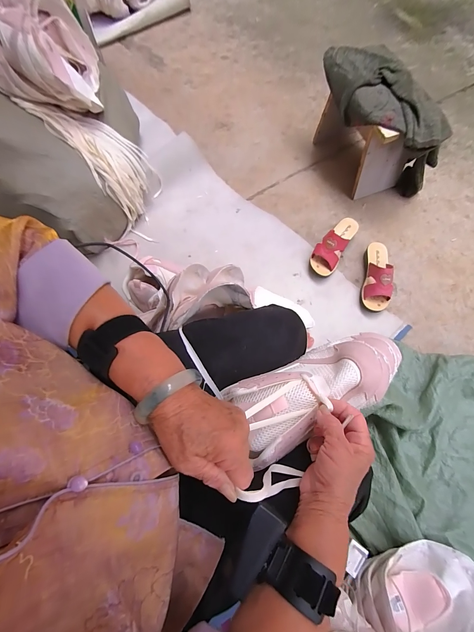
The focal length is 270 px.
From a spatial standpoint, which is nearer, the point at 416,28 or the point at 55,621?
the point at 55,621

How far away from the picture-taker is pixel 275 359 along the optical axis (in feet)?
1.174

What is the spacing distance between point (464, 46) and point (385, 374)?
1667 mm

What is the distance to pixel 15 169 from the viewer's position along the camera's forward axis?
2.419 ft

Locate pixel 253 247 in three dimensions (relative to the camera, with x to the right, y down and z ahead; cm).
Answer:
(5.9, -20.3, 89.6)

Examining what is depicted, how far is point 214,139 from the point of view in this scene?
1.081m

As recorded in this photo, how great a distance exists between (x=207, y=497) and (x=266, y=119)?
127.0 cm

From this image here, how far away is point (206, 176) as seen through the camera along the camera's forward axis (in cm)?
101.0

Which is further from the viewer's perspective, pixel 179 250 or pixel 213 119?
pixel 213 119

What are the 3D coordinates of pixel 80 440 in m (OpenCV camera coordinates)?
(-0.111, 0.091, 0.188)

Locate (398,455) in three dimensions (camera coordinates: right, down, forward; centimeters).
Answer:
(40.5, 35.4, 61.7)

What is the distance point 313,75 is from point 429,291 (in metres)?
0.995

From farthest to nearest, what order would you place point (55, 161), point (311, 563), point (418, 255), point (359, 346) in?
point (418, 255), point (55, 161), point (359, 346), point (311, 563)

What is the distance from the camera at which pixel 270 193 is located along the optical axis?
997 millimetres

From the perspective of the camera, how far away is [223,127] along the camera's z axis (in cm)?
112.7

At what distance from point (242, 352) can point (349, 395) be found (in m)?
0.147

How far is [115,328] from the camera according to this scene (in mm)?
235

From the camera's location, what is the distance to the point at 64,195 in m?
0.793

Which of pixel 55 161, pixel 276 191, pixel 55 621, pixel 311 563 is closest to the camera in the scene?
pixel 55 621

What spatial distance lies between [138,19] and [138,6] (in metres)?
0.055

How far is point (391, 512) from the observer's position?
0.569 m

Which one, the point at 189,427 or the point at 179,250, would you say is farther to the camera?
the point at 179,250

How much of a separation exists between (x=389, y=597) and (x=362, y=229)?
963 millimetres
